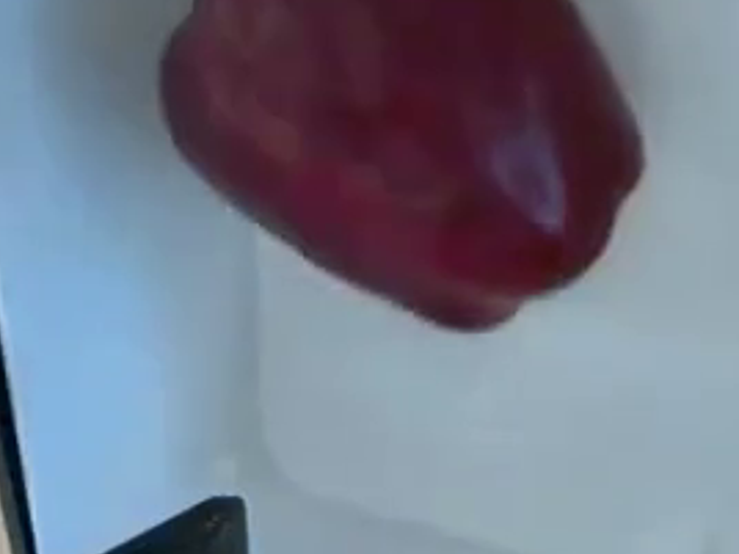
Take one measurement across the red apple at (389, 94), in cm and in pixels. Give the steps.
True size ≈ 7.6 cm
Endpoints: (169, 128), (605, 61)
Apparent size = √((605 - 169)² + (128 - 61)²) = 441 px
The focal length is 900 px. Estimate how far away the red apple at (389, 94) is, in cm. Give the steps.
Depth = focal length · true size / apparent size = 900 · 7.6 / 441 = 15.5 cm
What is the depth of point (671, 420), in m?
0.212
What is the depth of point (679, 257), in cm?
19.6
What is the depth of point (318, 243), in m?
0.161
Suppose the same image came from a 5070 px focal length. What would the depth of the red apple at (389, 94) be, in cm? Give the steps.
Depth = focal length · true size / apparent size = 5070 · 7.6 / 441 = 87.4 cm
